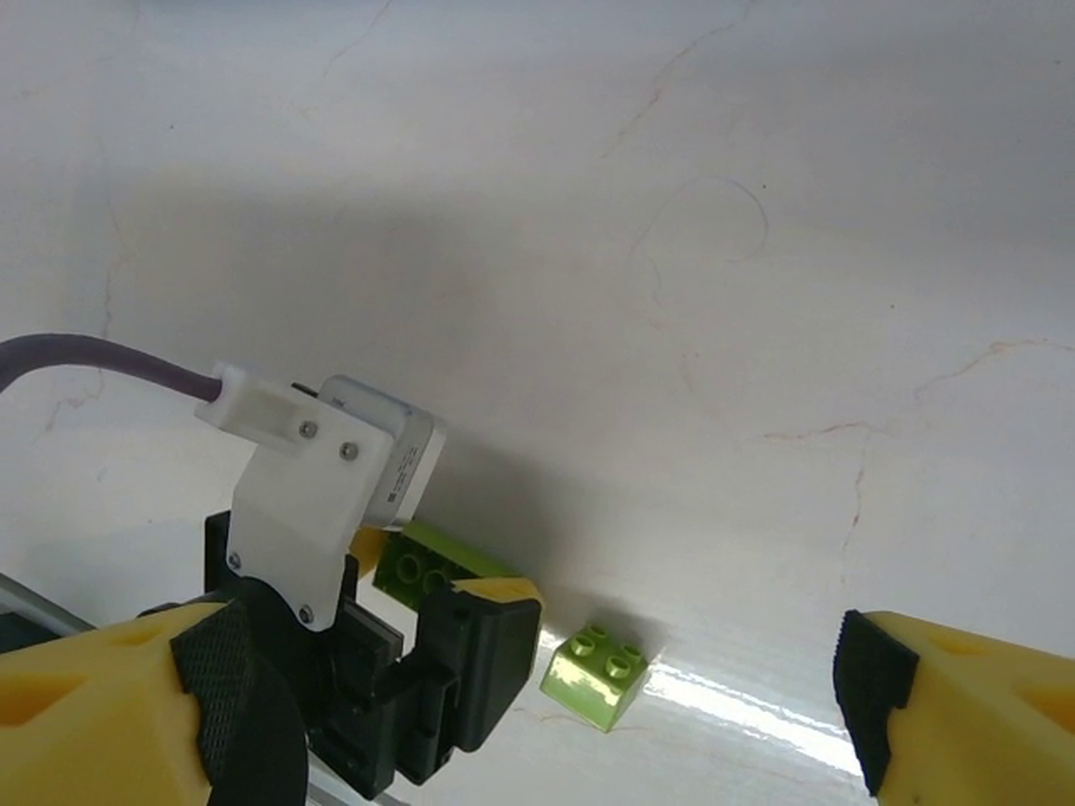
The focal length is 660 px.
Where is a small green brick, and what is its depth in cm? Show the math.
Pixel: (595, 672)
Opposite edges: (557, 648), (632, 698)
Span in pixels = √((632 − 557)² + (698 − 648)²) = 90 px
Actual span ≈ 3.3 cm
Depth = focal length × actual span ÷ span in pixels = 660 × 3.3 ÷ 90 = 24.2 cm
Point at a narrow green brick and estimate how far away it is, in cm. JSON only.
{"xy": [424, 561], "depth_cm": 29.6}
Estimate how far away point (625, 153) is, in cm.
28.3
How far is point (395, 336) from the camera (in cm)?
33.4
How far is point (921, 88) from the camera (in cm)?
23.6
